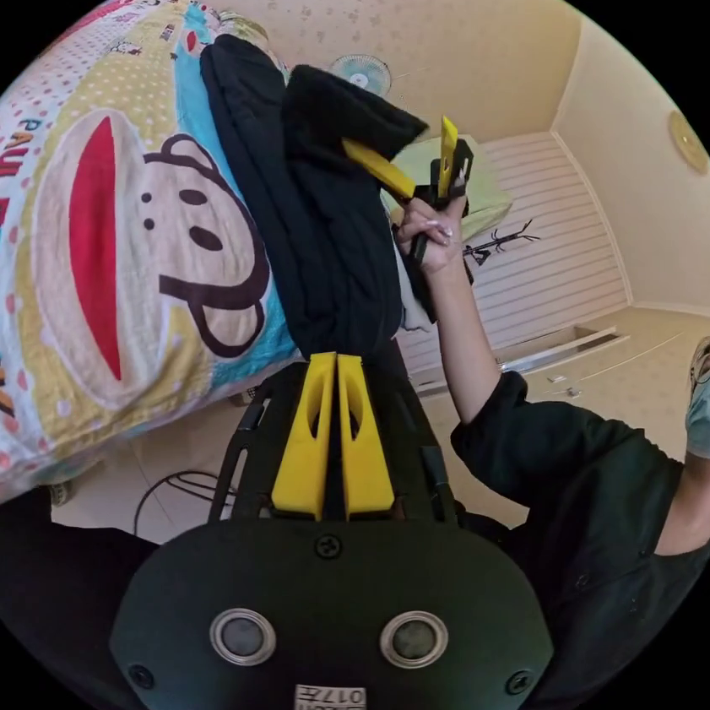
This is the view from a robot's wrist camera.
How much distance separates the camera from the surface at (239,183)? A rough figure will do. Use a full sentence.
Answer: The camera is separated from the surface at (239,183) by 192 millimetres.
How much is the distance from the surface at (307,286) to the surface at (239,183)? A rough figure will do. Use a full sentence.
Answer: The surface at (307,286) and the surface at (239,183) are 138 millimetres apart.
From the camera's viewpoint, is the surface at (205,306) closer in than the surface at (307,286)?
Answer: Yes
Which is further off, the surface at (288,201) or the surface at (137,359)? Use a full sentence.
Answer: As for the surface at (288,201) and the surface at (137,359), the farther away is the surface at (288,201).
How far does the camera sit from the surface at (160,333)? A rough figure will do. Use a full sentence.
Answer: The surface at (160,333) has a depth from the camera of 115 millimetres.
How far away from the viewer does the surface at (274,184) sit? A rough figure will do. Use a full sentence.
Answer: The z-distance from the camera to the surface at (274,184) is 187 millimetres.
